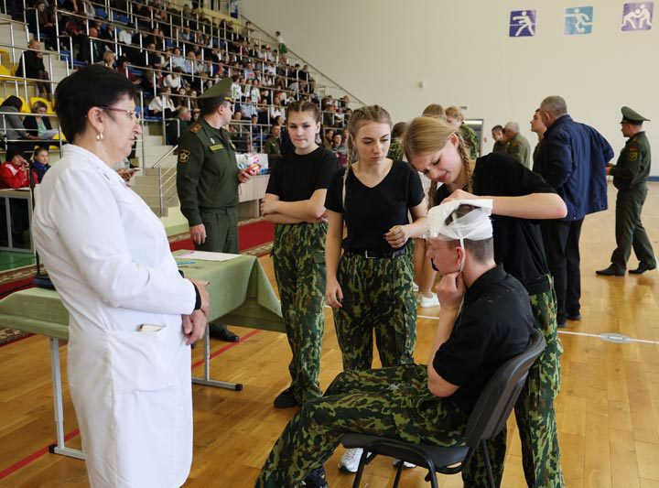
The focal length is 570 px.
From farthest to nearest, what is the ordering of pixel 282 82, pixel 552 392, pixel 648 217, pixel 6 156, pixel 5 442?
pixel 282 82 > pixel 648 217 > pixel 6 156 > pixel 5 442 > pixel 552 392

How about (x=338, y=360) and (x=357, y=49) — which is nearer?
(x=338, y=360)

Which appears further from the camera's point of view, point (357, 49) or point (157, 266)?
point (357, 49)

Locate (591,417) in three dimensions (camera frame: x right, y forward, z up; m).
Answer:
(1.33, 2.89, -0.87)

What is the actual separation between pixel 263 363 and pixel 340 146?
33.0ft

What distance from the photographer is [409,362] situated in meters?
2.40

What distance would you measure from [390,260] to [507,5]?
16299mm

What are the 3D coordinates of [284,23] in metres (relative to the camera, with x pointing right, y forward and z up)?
(-1.50, 18.91, 7.29)

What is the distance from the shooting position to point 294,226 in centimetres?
275

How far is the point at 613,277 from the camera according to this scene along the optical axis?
19.3 ft

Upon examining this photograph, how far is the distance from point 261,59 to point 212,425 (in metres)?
14.5

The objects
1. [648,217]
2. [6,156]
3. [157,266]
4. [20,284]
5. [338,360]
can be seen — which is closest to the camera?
[157,266]

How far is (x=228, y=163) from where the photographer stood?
12.0 ft

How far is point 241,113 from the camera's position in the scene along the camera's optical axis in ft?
38.9

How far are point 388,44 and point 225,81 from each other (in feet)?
50.6

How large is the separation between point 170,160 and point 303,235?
7.69m

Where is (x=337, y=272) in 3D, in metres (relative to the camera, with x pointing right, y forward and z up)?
(0.03, 2.40, -0.12)

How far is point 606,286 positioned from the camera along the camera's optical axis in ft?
18.2

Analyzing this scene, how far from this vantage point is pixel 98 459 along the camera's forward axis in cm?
146

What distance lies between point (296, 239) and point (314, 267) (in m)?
0.16

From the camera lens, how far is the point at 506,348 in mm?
1528

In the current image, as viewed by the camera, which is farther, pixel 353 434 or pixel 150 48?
pixel 150 48

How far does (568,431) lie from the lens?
274 centimetres
